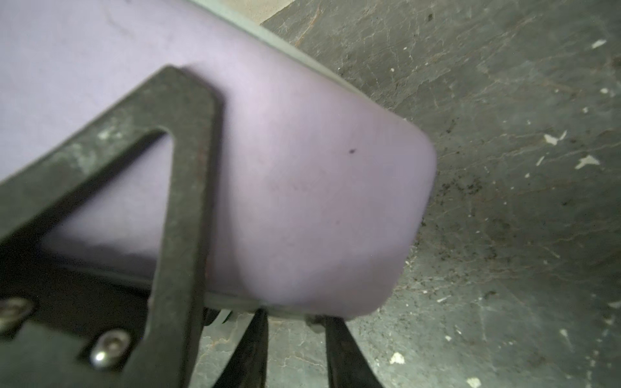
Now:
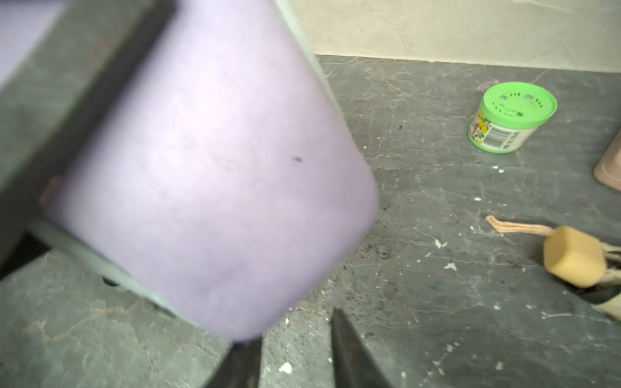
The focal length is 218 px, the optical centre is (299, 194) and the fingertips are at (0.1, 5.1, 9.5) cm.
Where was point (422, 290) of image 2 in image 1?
[550, 212]
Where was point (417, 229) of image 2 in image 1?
[508, 134]
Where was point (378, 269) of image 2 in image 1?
[470, 209]
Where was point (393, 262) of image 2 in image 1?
[489, 192]
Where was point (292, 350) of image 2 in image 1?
[396, 338]
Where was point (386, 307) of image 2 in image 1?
[500, 253]
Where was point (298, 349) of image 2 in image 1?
[403, 334]
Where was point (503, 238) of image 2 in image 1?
out of view
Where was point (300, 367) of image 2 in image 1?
[413, 354]
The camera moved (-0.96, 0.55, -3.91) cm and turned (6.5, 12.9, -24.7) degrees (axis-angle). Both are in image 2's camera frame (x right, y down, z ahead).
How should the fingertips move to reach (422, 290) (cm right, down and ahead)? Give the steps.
Same point in image 1: (550, 212)
Lens distortion: small, but non-square pixels can throw off triangulation
Depth ≈ 22.6 cm
Right of the camera ≈ 12.9 cm
Down from the camera ≈ 9.4 cm
Offset = (right, down, depth) - fingertips = (12.9, 9.4, 22.6) - (0.1, 5.1, 9.5) = (12.8, 4.3, 13.1) cm
If I closed now, would that point be between the fingertips? no
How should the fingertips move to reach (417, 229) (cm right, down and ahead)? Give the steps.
Same point in image 1: (508, 134)
Lens distortion: small, but non-square pixels can throw off triangulation
Depth ≈ 25.7 cm
Right of the camera ≈ 14.0 cm
Down from the camera ≈ 3.8 cm
Offset = (right, down, depth) - fingertips = (14.0, 3.8, 25.7) - (0.1, 5.1, 9.5) = (13.9, -1.3, 16.2) cm
If I closed now, would that point be between the fingertips? no
